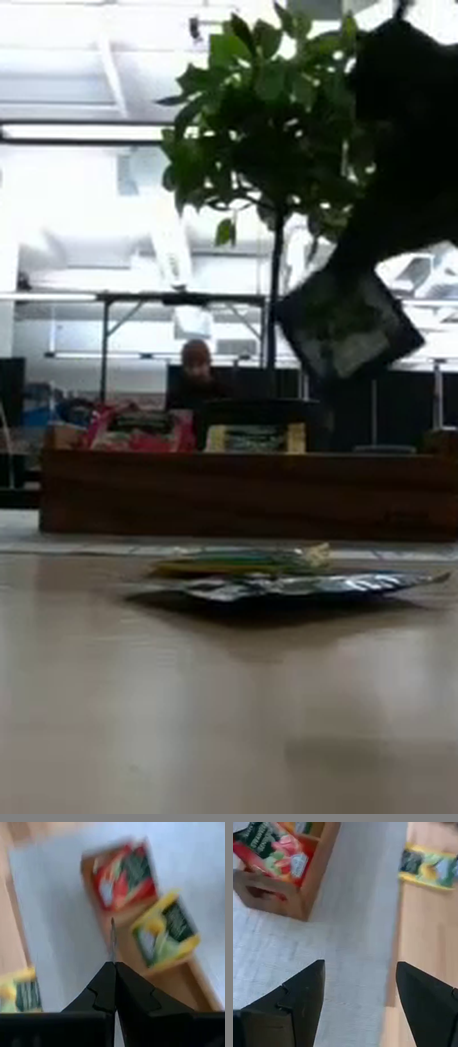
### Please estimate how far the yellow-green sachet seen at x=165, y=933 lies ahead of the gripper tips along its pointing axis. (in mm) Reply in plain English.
That'd be 111mm.

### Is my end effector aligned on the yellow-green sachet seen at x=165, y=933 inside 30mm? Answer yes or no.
no

